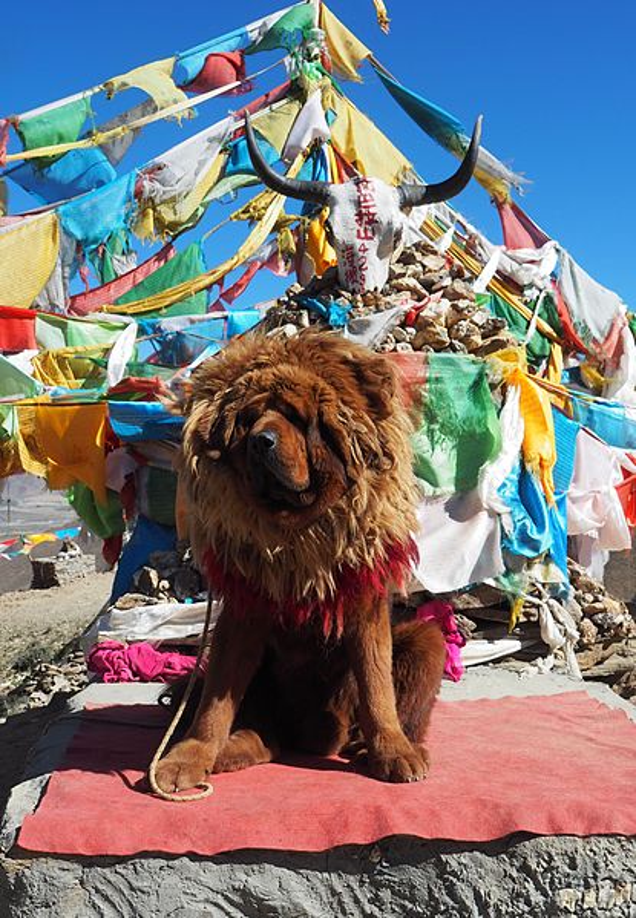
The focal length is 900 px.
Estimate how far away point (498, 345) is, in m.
4.76
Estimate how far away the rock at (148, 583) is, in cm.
487.5
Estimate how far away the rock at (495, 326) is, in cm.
484.8
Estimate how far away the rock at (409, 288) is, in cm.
511.7
